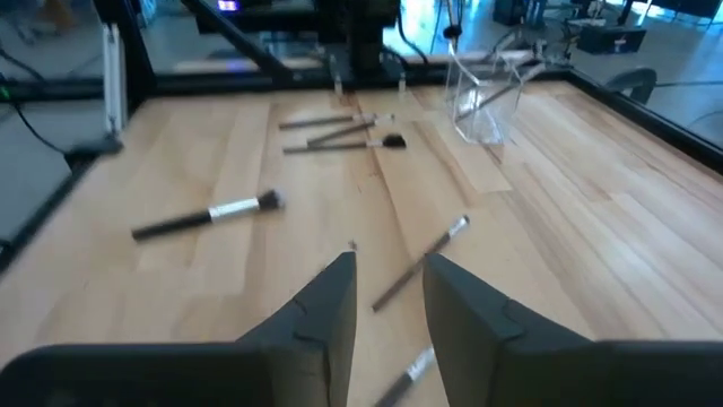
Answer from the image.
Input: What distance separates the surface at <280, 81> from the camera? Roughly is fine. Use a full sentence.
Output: Relative to the camera, the surface at <280, 81> sits at a depth of 59 centimeters.
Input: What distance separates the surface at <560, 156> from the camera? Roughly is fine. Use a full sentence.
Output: Relative to the camera, the surface at <560, 156> sits at a depth of 45 centimeters.
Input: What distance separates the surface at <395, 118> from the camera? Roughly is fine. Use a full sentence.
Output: Relative to the camera, the surface at <395, 118> sits at a depth of 53 centimeters.
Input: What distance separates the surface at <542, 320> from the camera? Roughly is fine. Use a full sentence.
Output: Relative to the camera, the surface at <542, 320> sits at a depth of 7 centimeters.
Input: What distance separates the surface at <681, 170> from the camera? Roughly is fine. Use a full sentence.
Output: Relative to the camera, the surface at <681, 170> sits at a depth of 43 centimeters.
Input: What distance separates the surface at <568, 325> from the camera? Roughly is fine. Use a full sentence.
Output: Relative to the camera, the surface at <568, 325> sits at a depth of 26 centimeters.
